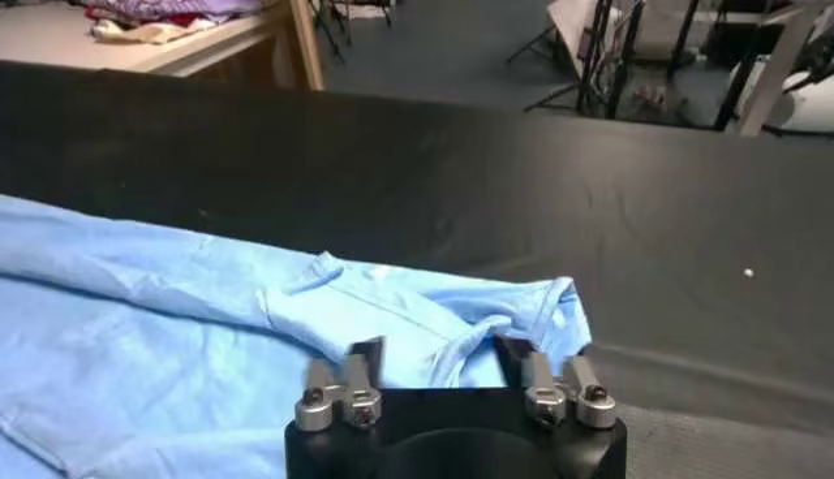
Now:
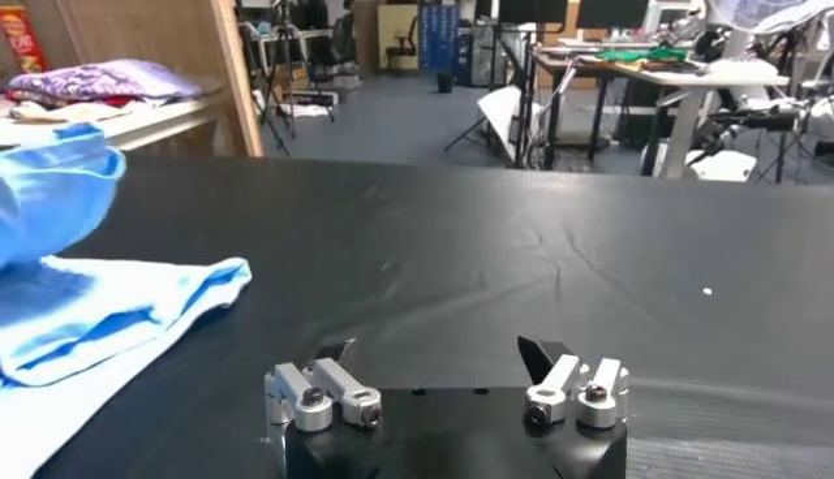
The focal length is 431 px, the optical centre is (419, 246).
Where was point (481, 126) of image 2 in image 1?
[549, 36]
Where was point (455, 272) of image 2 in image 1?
[503, 233]
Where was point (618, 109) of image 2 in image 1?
[713, 16]
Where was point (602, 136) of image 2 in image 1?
[688, 49]
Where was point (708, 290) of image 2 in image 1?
[748, 272]
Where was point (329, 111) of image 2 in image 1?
[385, 12]
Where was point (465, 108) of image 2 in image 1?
[534, 11]
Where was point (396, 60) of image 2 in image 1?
out of view
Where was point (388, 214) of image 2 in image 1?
[444, 164]
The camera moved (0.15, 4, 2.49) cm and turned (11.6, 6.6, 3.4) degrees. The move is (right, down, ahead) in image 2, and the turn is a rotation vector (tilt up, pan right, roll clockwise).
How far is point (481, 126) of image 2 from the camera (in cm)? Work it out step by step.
In image 1: (549, 36)
Lens distortion: small
Without the rotation = (549, 36) rotated by (-11.6, -6.6, -3.4) degrees = (480, 134)
Disparity in y = 134 - 126 = 8 px, too small to triangulate
Depth by eye ≈ 385.4 cm
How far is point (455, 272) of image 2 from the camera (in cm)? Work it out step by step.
In image 1: (503, 233)
Lens distortion: small
Without the rotation = (503, 233) rotated by (-11.6, -6.6, -3.4) degrees = (455, 317)
Disparity in y = 317 - 272 = 45 px
Pixels from centre = 317 - 246 = 71 px
Depth = (focal length · move down - pixels from centre · move ahead) / disparity = (431 · 4 - 71 · 2.49) / 45 = (1724 - 176.79) / 45 = 1547.21 / 45 = 34.4 cm
